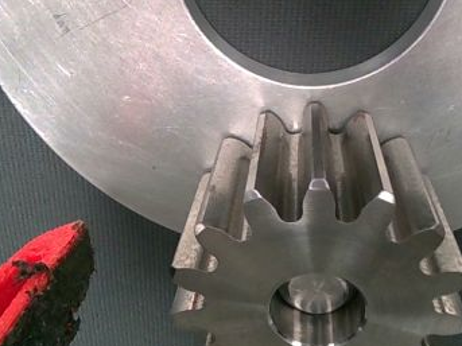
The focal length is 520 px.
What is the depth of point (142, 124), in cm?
10.7
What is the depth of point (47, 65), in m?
0.10
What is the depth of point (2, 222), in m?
0.13
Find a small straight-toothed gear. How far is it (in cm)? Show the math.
Pixel: (319, 267)
Opposite edges: (177, 323), (438, 206)
Apparent size = sqrt((438 - 177)^2 + (323 - 206)^2) = 286 px
True size: about 4.9 cm
Distance = focal length * true size / apparent size = 520 * 4.9 / 286 = 8.9 cm
